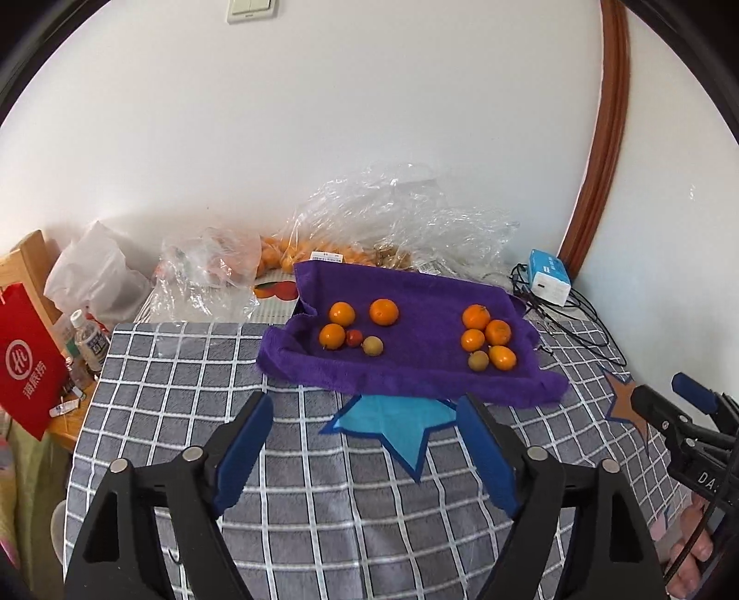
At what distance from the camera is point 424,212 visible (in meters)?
0.501

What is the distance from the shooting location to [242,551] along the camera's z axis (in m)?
0.166

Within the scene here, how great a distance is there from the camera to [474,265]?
539 mm

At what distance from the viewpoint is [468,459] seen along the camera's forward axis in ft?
0.862

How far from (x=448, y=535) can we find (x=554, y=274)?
526 millimetres

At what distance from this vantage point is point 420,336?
0.392m

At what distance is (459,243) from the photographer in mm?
518

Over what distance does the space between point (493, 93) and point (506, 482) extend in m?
0.626

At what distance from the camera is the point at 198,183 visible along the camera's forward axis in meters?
0.437

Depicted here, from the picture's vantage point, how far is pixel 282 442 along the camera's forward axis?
25.9 cm

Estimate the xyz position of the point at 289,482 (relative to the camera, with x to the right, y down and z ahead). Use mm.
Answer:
(-70, 150, 228)

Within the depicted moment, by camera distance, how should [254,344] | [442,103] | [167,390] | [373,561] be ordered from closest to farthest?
[373,561], [167,390], [254,344], [442,103]

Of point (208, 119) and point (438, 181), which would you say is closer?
point (208, 119)

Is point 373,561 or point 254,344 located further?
point 254,344

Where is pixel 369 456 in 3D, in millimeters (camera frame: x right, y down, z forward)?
(5, 135, 260)

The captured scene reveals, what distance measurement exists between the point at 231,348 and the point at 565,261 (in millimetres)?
798

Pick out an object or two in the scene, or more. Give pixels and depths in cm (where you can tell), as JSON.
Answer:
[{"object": "paper bag", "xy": [26, 365]}, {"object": "checked tablecloth", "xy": [296, 499], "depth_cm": 21.6}, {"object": "small box", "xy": [550, 276], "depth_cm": 49.2}, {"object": "towel", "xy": [416, 369]}]

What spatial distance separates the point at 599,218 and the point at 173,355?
929mm
